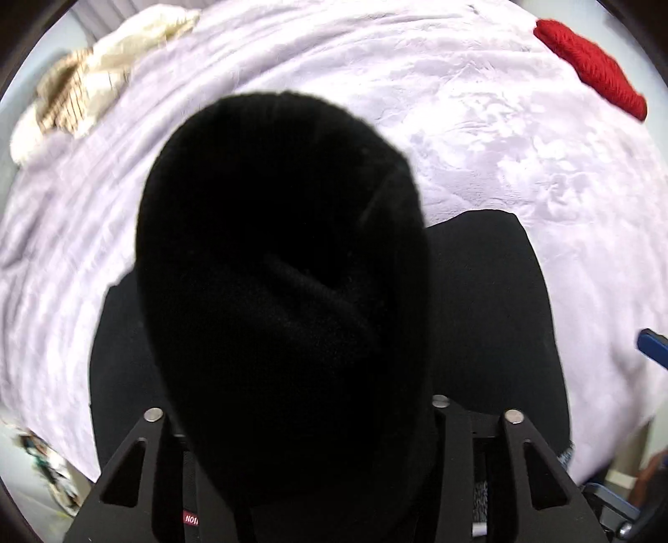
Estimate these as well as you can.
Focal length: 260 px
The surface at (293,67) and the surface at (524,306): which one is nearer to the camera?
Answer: surface at (524,306)
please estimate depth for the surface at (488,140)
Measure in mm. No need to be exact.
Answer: 175
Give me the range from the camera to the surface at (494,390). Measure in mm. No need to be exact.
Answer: 105
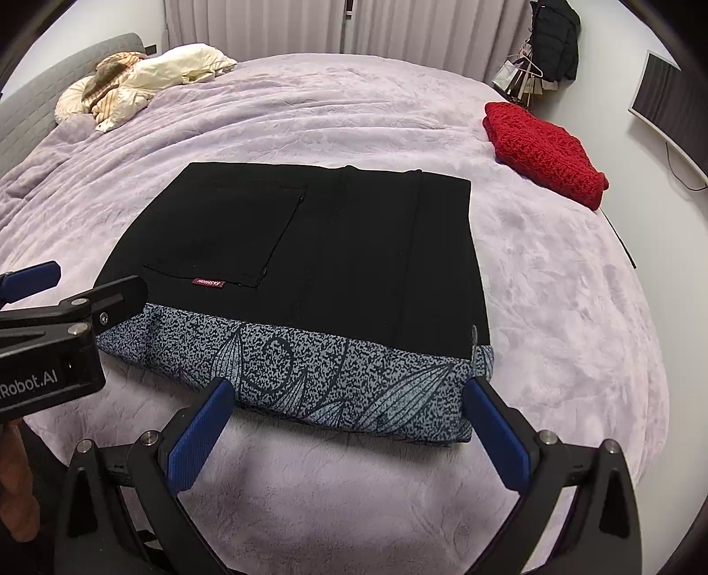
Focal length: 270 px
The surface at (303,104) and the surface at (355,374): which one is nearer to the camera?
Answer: surface at (355,374)
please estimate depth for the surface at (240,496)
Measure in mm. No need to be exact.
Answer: 119
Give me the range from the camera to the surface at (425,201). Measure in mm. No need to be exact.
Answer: 184
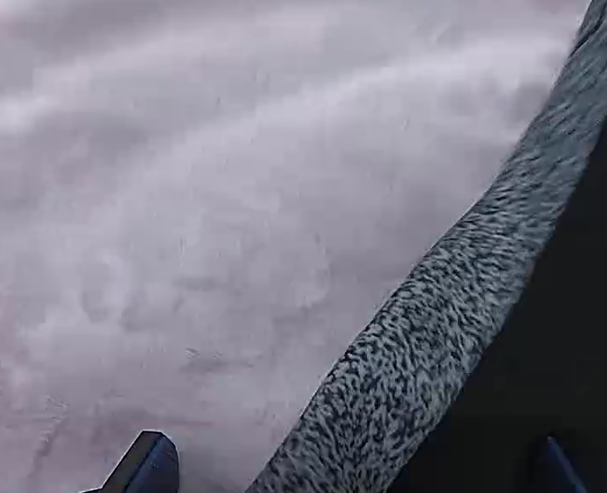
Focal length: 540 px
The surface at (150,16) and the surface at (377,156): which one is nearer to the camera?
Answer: surface at (377,156)
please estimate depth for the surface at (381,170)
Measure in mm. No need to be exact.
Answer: 151
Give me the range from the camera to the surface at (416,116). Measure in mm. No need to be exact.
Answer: 159
